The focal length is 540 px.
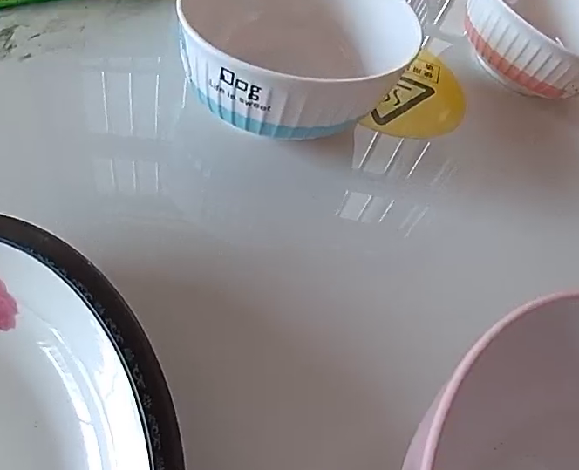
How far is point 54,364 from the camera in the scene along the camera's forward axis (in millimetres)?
164

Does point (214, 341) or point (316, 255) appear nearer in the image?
point (214, 341)

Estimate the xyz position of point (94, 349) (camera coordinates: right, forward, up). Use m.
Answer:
(-0.062, 0.157, -0.033)

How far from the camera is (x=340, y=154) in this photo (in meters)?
0.27

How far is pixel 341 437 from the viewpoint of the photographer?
0.20m

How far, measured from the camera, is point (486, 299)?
24.3 cm

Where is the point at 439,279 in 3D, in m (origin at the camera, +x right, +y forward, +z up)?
(0.071, 0.244, -0.020)

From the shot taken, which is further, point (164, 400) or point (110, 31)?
point (110, 31)

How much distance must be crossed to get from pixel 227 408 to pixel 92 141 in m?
0.15

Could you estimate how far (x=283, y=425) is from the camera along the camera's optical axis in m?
0.20

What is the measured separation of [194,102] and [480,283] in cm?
17.4

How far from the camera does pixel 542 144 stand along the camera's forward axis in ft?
1.04

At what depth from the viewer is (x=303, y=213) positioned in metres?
0.25

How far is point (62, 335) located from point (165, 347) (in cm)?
5.0

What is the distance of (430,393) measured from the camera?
212 millimetres

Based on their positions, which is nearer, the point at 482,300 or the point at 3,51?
the point at 482,300

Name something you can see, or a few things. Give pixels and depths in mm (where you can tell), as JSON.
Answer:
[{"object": "dark-rimmed plate", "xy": [153, 378], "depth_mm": 163}, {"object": "blue-banded bowl", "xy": [302, 45], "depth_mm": 289}, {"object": "white marble table", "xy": [267, 272], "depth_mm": 229}, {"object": "yellow warning disc", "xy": [418, 102], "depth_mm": 309}, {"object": "orange-banded bowl", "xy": [541, 29]}]

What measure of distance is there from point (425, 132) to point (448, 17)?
14.1 centimetres
